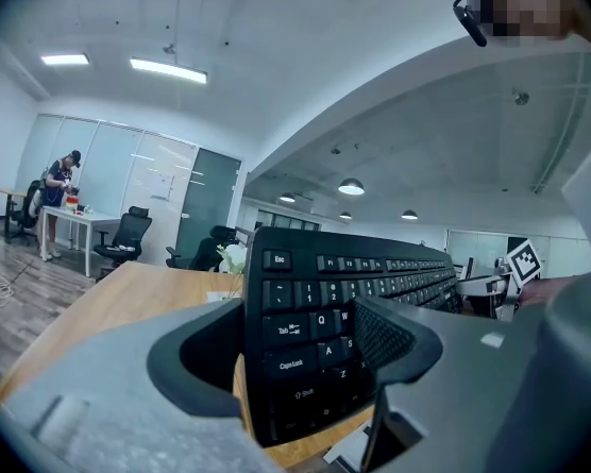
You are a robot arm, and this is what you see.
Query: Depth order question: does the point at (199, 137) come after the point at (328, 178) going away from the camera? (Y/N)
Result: N
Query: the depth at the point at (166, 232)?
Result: Approximately 2.54m
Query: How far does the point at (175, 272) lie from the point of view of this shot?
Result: Approximately 0.82m
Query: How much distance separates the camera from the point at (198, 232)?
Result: Approximately 2.87m
